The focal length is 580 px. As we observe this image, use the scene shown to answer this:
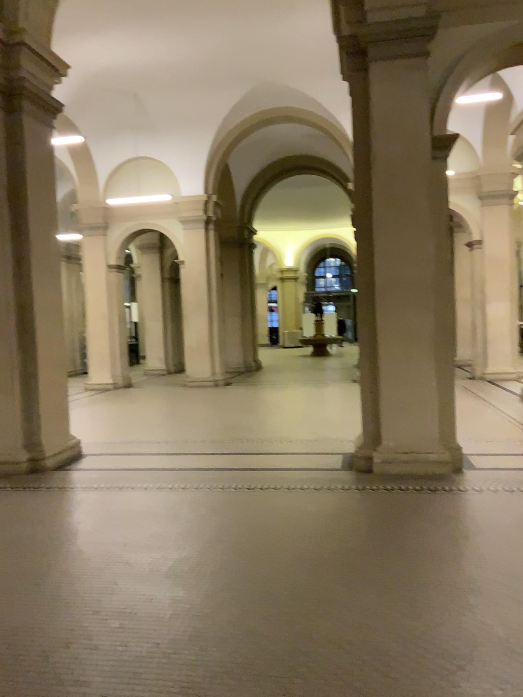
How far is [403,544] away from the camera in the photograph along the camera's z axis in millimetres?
3830

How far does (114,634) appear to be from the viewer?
2.82 m

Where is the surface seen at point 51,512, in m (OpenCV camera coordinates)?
(-1.69, 1.38, 4.70)

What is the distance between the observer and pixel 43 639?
280cm

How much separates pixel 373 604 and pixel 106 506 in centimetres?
255

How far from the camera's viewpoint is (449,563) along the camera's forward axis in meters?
3.51

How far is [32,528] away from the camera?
4355 mm

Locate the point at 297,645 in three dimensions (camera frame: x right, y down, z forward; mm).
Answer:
(168, 1403, 2674)

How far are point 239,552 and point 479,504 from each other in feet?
6.75

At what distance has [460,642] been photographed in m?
2.65

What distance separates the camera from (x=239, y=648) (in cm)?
267

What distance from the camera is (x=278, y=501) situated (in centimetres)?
482

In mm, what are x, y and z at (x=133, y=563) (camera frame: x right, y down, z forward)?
(-797, 1400, 3648)

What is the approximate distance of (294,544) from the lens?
3.88 metres
